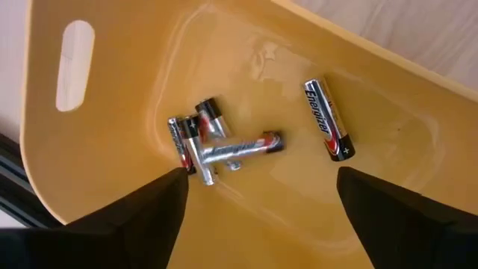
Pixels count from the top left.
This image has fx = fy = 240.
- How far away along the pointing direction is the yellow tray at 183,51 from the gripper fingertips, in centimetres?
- 7.2 cm
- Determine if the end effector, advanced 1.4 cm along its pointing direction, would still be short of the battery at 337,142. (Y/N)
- Y
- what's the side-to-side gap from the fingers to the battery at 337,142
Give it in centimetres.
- Right: 4.6 cm
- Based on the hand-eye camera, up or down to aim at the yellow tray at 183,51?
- Up
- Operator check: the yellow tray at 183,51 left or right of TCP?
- Left
